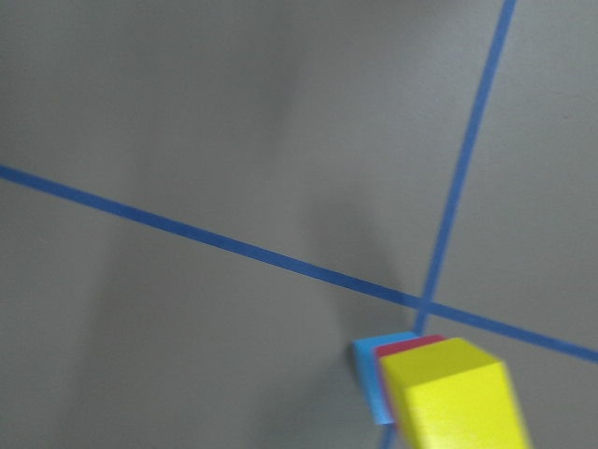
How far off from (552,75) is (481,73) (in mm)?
62

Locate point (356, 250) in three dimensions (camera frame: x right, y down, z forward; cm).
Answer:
(4.7, 2.0, 35.5)

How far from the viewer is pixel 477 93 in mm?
358

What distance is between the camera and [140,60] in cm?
34.1

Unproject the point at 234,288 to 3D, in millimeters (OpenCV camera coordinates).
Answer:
(-52, 50, 350)

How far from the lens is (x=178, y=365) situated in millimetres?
348

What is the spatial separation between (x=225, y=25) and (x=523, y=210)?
0.941 feet

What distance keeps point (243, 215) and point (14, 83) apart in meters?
0.20

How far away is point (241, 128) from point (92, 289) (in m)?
0.17

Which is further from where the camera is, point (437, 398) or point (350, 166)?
point (350, 166)

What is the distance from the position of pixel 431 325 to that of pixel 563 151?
18.4cm

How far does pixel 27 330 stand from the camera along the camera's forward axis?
1.117 ft

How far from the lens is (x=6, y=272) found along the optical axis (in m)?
0.34

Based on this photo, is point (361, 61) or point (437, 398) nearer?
point (437, 398)

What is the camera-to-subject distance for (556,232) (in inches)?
14.39

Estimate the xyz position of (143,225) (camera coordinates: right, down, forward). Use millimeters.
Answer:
(-124, 0, 345)

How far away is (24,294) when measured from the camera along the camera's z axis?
340mm

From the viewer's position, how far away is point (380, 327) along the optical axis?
0.36 meters

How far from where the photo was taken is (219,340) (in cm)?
35.0

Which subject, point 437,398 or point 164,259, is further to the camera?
point 164,259

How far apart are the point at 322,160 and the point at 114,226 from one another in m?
0.17
